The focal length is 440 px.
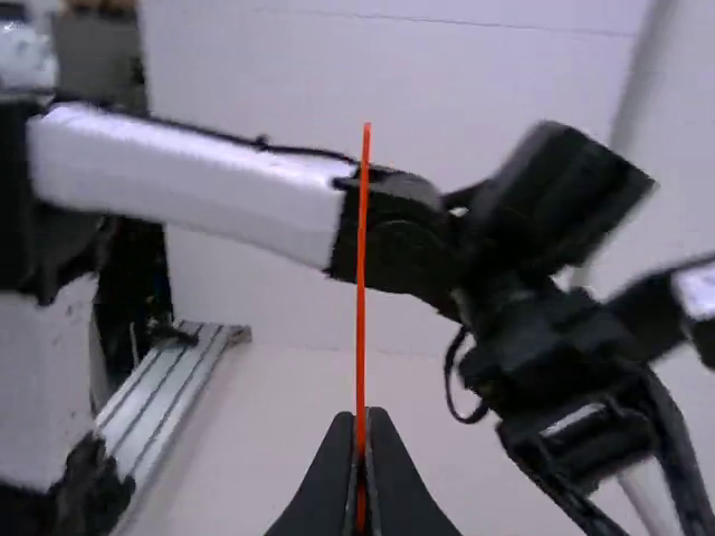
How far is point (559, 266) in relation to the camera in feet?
0.775

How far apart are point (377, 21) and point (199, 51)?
0.278 m

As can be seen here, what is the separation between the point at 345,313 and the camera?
2.842 ft

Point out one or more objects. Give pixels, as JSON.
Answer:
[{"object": "thin red tie", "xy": [361, 269]}]

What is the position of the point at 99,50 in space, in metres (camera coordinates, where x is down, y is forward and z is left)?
(-0.728, 1.417, 0.847)

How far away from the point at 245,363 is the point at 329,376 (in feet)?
0.541

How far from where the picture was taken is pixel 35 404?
331 millimetres

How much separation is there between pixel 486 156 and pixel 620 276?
0.294m

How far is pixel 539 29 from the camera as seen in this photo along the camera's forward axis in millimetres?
649

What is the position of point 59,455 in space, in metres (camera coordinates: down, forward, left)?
(0.155, 0.370, 0.255)

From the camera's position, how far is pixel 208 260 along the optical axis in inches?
32.85

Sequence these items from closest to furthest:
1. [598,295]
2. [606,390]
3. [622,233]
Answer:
[606,390]
[622,233]
[598,295]

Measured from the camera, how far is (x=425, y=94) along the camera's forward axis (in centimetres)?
69.2

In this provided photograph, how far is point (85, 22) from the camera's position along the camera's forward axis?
136.2cm

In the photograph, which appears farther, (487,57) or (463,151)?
(463,151)

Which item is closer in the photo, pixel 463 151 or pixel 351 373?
pixel 463 151

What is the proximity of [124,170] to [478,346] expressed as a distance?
0.209 meters

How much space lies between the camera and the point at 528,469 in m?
0.172
